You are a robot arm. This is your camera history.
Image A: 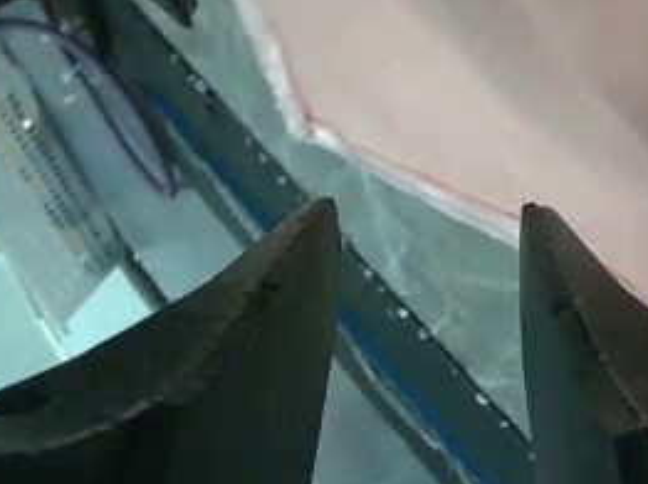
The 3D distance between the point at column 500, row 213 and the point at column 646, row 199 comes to 6 cm.
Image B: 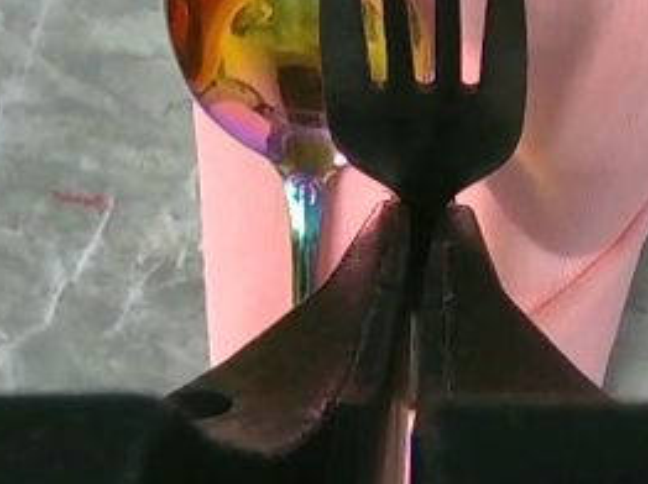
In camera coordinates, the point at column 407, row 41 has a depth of 12 cm.
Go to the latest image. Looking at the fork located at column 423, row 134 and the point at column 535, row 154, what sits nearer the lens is the fork located at column 423, row 134.
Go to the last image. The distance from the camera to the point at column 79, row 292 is 25 cm.
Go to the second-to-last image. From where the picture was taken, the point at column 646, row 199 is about 17 cm away.
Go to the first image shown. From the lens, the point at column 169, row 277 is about 93 cm away.
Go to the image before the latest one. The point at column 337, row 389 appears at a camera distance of 51 cm.
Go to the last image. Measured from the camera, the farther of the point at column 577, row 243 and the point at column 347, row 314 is the point at column 577, row 243.
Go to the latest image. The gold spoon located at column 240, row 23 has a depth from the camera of 15 cm.
